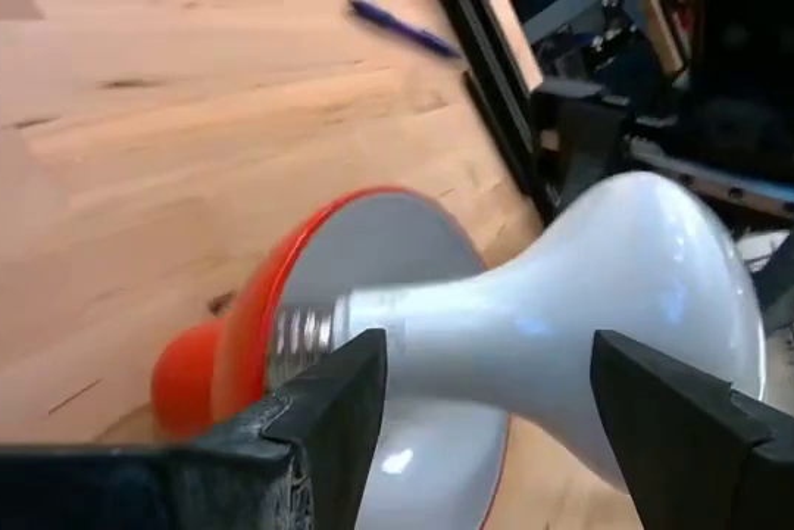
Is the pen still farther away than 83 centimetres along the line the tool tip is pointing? no
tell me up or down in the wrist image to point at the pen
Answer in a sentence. In the gripper's camera frame, the direction toward the pen is up.
